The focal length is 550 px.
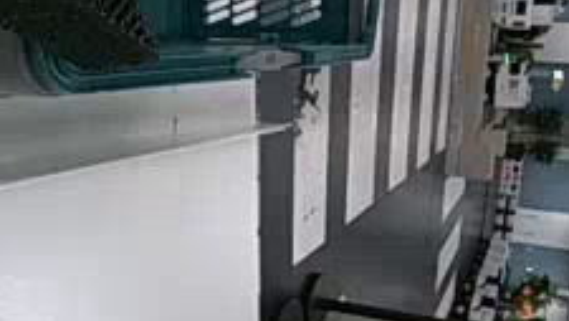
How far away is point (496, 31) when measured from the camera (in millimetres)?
9083

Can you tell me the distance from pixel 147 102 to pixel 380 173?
3478mm

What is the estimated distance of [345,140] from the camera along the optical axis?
311.7 cm

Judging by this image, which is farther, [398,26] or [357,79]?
[398,26]

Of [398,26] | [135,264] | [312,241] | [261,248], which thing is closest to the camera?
[135,264]

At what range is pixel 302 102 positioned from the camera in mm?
2547

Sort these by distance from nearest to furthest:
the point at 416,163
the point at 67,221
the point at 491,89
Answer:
1. the point at 67,221
2. the point at 416,163
3. the point at 491,89

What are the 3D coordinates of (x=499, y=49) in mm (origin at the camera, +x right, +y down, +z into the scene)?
(3512, -1823, 8787)

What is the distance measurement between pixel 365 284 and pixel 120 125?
360.1 cm

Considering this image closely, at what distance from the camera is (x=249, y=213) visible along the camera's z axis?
2.000ft

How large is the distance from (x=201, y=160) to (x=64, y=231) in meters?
0.160

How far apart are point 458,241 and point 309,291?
643.4 cm

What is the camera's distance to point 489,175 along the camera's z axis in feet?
21.117

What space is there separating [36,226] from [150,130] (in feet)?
0.435

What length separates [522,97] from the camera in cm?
877.2

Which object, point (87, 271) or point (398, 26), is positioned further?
point (398, 26)

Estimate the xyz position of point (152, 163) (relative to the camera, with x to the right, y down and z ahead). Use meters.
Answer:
(-0.105, 0.003, 0.462)

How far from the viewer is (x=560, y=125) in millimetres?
12347

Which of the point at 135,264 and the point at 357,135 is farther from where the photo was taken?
the point at 357,135

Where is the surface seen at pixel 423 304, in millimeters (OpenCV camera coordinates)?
(1638, 1700, 6211)

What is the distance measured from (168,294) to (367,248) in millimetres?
3410

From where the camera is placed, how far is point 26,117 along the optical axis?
37.0 centimetres

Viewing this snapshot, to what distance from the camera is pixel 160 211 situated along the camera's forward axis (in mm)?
474
